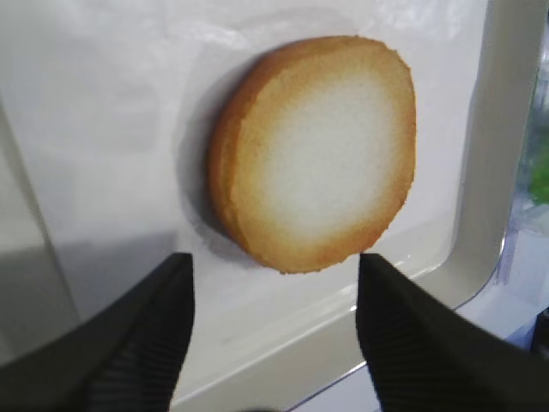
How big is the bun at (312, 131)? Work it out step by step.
Real size: about 9.4 cm
Opposite edges: (312, 39), (312, 270)
Size in the image = 270 - 39 = 231 px
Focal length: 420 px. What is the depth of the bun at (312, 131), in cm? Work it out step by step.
Distance from the camera = focal length * real size / size in the image = 420 * 9.4 / 231 = 17.1 cm
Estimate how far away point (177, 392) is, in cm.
18.8
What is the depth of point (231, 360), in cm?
19.9
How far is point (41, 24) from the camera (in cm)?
11.5
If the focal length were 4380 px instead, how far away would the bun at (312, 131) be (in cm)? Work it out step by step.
Distance from the camera = focal length * real size / size in the image = 4380 * 9.4 / 231 = 178.2 cm
